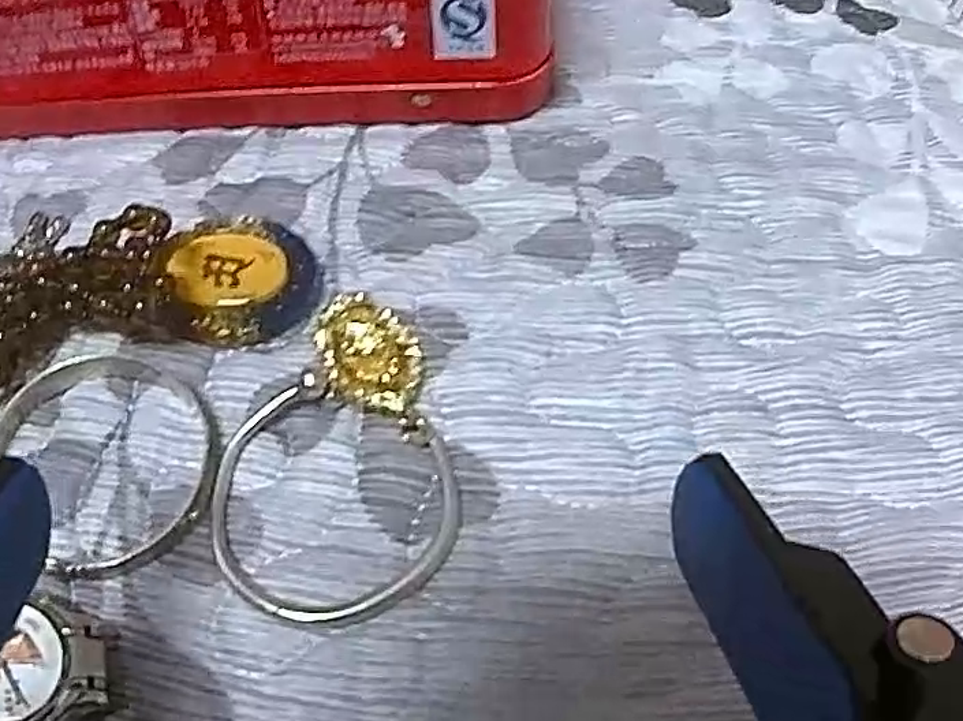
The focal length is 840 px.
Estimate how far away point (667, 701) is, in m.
0.113
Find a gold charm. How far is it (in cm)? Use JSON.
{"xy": [372, 351], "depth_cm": 16.3}
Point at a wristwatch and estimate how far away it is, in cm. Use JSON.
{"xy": [45, 690], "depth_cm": 11.6}
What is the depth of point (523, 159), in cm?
20.4
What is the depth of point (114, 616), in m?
0.134
